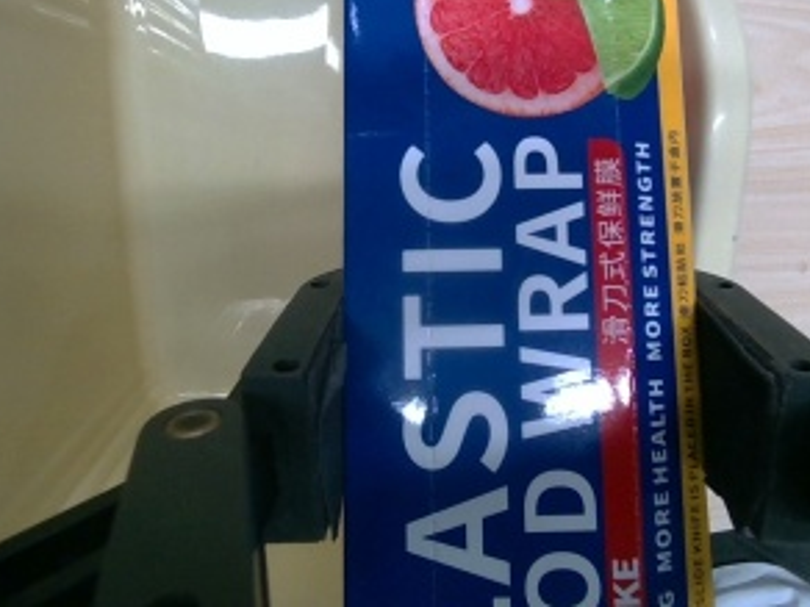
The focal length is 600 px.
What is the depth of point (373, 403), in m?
0.08
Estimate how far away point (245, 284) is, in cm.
24.7
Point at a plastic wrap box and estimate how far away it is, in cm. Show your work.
Position in the image: (506, 286)
Endpoints: (345, 274), (694, 274)
Size in pixels = 694 − 345 = 349 px
Physical size ≈ 5.0 cm
Distance = focal length × physical size / size in pixels = 600 × 5.0 / 349 = 8.6 cm
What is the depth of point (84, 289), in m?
0.20
